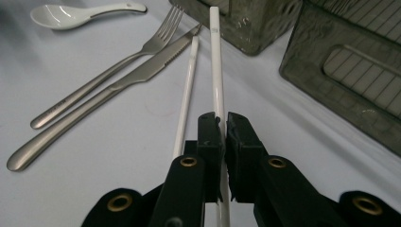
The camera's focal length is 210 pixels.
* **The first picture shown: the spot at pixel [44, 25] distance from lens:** 24.5 centimetres
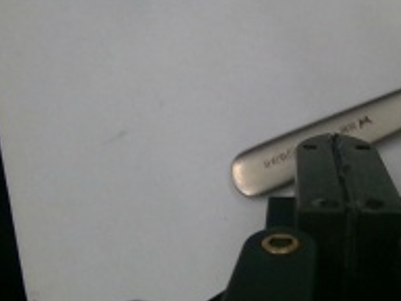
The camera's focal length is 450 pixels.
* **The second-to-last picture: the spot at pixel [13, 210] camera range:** 15.9 centimetres
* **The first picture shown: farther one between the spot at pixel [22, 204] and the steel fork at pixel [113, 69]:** the steel fork at pixel [113, 69]
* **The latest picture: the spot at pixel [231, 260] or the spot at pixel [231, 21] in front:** the spot at pixel [231, 260]
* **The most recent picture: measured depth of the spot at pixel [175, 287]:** 11.1 centimetres
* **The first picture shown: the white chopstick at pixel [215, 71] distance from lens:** 10.6 centimetres
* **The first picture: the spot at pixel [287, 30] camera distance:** 22.7 centimetres
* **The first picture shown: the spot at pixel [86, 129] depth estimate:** 18.9 centimetres
